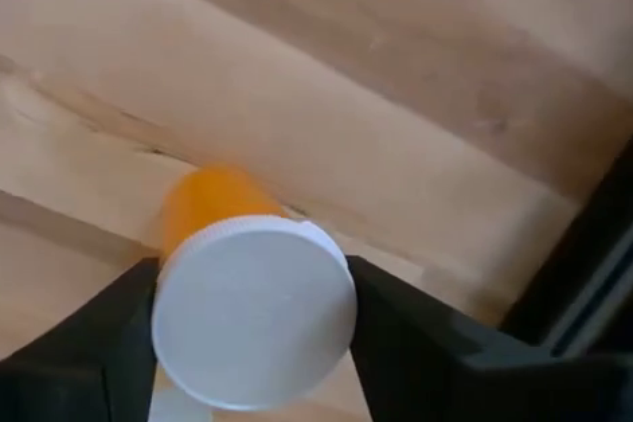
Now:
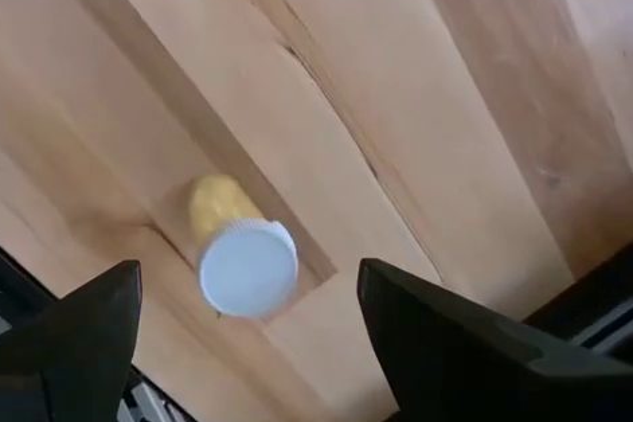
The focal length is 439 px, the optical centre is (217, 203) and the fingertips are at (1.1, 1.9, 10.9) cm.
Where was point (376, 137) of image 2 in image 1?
[284, 180]
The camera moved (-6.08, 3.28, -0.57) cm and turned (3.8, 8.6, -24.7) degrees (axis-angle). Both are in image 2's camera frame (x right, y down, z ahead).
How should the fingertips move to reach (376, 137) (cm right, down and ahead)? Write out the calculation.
Same point in image 1: (284, 180)
Lens distortion: small
With the camera's turn undone = (284, 180) rotated by (-3.8, -8.6, 24.7) degrees = (217, 224)
Disparity in x = 217 − 376 = -159 px
Pixels from centre = 217 − 217 = 0 px
Depth = (focal length × move right − pixels from centre × move ahead) / disparity = (439 × (-6.08) − 0 × (-0.57)) / (-159) = (-2669.12 − 0) / (-159) = -2669.12 / (-159) = 16.8 cm
Right of the camera = (x − centre x) × depth / focal length = (376 − 217) × 16.8 / 439 = 6.1 cm
Down from the camera = (y − centre y) × depth / focal length = (137 − 203) × 16.8 / 439 = -2.5 cm
Offset = (right, down, depth) − fingertips = (6.1, -2.5, 16.8) − (1.1, 1.9, 10.9) = (5.0, -4.4, 5.9) cm
Between the fingers? no
